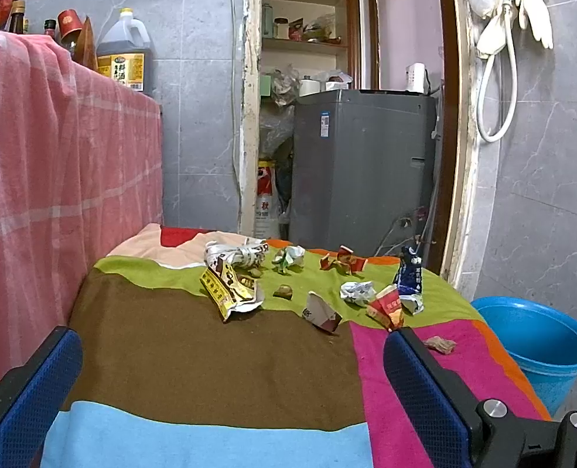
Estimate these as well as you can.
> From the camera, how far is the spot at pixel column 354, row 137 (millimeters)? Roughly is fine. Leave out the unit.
1324
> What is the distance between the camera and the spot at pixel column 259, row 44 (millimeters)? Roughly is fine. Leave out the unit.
838
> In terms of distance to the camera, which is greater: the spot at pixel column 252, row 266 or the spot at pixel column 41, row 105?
spot at pixel column 252, row 266
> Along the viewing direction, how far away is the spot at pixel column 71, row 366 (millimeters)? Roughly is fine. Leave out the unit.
92
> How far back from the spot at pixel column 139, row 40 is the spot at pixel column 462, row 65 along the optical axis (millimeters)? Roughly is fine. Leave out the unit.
290
